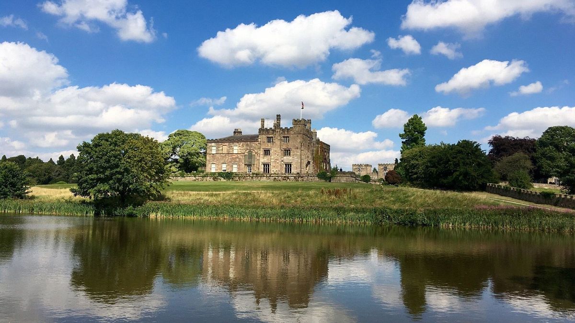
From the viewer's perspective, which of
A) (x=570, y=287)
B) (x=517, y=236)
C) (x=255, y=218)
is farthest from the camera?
(x=255, y=218)

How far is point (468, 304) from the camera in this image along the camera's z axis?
12953 mm

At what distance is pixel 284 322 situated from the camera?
10812mm

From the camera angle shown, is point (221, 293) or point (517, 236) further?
point (517, 236)

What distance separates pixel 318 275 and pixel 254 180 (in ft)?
159

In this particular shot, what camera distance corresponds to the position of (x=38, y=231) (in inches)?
1061

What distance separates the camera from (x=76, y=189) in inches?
1709

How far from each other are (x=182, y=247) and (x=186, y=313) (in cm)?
1120

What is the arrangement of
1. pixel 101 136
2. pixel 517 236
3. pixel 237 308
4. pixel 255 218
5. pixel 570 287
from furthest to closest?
pixel 101 136 → pixel 255 218 → pixel 517 236 → pixel 570 287 → pixel 237 308

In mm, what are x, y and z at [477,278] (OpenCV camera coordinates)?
(7317, 4491, 16578)

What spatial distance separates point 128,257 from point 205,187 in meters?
36.2

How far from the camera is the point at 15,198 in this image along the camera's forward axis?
46094 mm

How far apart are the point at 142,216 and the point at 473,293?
32.2m

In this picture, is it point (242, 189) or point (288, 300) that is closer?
point (288, 300)

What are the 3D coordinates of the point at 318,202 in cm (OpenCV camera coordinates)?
(328, 431, 4512)

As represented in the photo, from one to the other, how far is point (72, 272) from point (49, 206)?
29.1 metres

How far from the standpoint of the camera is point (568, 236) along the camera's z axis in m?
29.8

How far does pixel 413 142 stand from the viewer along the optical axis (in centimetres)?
7394

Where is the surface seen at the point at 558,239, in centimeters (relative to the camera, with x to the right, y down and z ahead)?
(1791, 512, 2847)

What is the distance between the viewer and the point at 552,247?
81.2 feet

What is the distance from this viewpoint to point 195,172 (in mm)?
67688

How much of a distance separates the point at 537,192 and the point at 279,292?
40.1 m

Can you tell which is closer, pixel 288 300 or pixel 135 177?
pixel 288 300
